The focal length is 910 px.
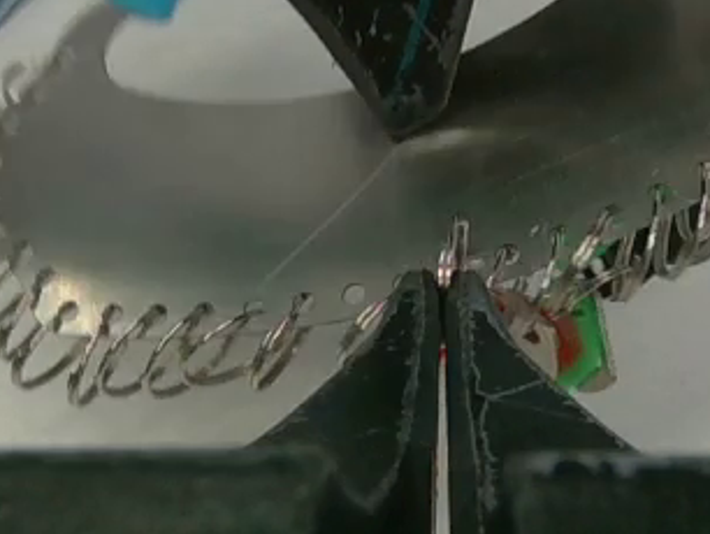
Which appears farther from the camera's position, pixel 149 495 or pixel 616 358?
pixel 616 358

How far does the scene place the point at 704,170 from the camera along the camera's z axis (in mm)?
149

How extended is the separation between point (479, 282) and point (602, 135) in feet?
0.14

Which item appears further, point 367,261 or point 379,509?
point 367,261

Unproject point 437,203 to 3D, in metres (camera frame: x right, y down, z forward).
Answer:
(0.015, -0.012, 0.163)

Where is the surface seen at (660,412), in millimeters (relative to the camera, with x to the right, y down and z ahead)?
(87, 42, 256)

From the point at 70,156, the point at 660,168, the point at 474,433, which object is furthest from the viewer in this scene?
the point at 70,156

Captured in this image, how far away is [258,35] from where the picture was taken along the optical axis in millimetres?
309

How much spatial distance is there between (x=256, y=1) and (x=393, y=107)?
0.563ft

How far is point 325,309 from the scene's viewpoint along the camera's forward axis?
161 millimetres

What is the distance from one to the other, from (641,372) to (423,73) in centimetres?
14.1

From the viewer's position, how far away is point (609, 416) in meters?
0.25

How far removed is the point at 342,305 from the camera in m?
0.16

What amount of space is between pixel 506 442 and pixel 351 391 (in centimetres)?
2.0

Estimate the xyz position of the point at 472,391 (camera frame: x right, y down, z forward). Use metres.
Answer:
(0.012, 0.013, 0.093)

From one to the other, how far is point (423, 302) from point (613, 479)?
92 mm

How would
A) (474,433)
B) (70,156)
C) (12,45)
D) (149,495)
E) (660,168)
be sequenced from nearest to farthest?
(149,495), (474,433), (660,168), (70,156), (12,45)

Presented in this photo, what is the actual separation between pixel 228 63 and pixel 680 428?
0.18m

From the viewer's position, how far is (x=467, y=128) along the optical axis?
169 mm

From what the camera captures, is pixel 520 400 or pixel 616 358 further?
pixel 616 358

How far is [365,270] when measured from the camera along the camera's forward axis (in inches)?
6.39

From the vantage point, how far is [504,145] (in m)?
0.16

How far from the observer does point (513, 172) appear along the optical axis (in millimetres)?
161
